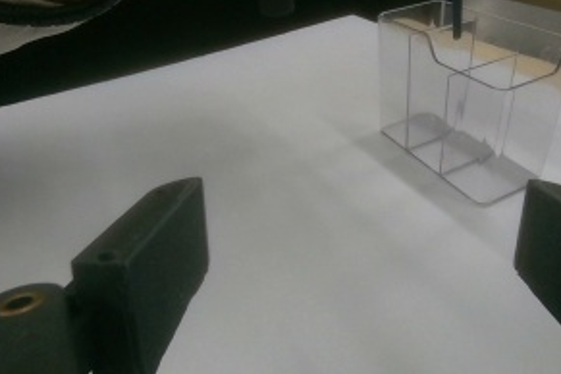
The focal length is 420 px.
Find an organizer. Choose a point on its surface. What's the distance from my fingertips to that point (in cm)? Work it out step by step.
Where the fingertips would meet: pixel (356, 197), depth ≈ 11.2 cm
Organizer: pixel (473, 87), depth ≈ 24.5 cm
Forward = object depth − fingertip depth = 24.5 − 11.2 = 13.3 cm
Right of the fingertips ≈ 7.9 cm
Down from the fingertips ≈ -5.7 cm
Distance = √(forward² + right² + down²) = √(13.3² + 7.9² + (-5.7)²) = 16.5 cm
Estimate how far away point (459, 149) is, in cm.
27.5
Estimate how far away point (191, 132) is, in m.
0.393
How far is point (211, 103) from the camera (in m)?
0.436
